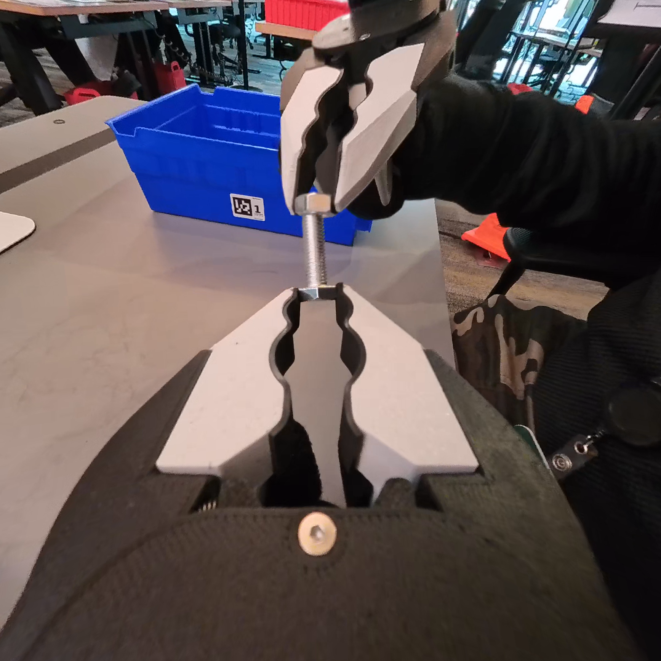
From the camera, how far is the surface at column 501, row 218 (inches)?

12 inches

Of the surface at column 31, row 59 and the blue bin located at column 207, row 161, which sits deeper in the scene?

the surface at column 31, row 59

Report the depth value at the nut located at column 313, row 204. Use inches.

5 inches

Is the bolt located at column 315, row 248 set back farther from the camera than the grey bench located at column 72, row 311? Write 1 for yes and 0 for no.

0

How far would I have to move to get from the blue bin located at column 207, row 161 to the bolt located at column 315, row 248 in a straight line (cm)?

27 centimetres

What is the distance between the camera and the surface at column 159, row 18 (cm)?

242 centimetres

